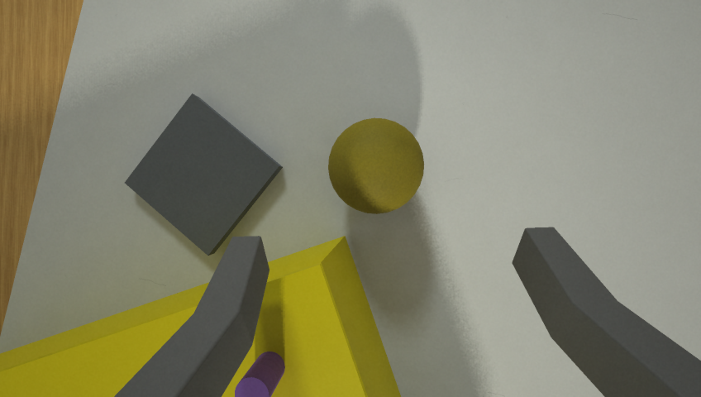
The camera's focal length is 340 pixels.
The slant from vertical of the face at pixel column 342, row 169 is 51 deg.
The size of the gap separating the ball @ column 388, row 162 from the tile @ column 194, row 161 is 2.8 cm.
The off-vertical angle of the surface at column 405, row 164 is 54 deg.
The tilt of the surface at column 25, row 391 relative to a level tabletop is 0 deg.
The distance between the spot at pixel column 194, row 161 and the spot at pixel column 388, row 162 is 9.9 cm.
